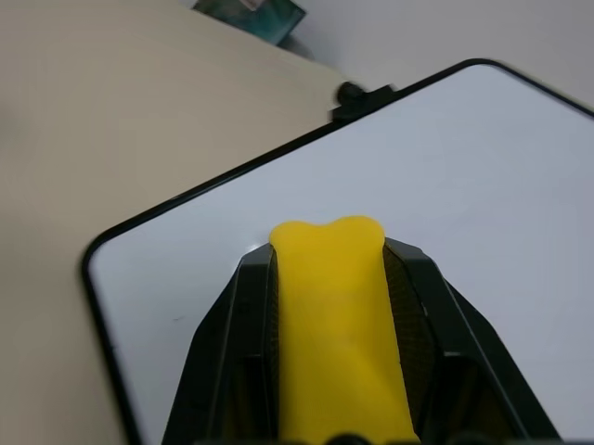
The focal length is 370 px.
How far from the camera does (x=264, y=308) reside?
0.232 ft

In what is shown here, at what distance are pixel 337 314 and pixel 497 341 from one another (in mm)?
34

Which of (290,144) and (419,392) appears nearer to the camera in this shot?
(419,392)

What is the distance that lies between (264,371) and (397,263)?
0.137 ft

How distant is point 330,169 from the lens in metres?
0.136

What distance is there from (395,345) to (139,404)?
0.220 ft

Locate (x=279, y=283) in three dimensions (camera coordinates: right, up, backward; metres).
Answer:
(-0.003, -0.016, -0.094)

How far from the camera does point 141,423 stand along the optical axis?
0.092 metres

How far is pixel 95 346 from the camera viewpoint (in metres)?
0.106

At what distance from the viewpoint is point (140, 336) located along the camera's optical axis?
0.342 ft

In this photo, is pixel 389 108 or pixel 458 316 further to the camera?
pixel 389 108

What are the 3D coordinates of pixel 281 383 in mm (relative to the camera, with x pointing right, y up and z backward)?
(-2, -36, -81)

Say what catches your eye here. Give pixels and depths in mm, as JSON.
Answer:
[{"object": "eraser", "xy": [329, 279], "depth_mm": 92}]

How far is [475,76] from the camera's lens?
6.35 inches

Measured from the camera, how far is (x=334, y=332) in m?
0.085

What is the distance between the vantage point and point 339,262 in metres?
0.094

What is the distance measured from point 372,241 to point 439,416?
45mm

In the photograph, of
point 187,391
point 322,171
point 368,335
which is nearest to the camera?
point 187,391
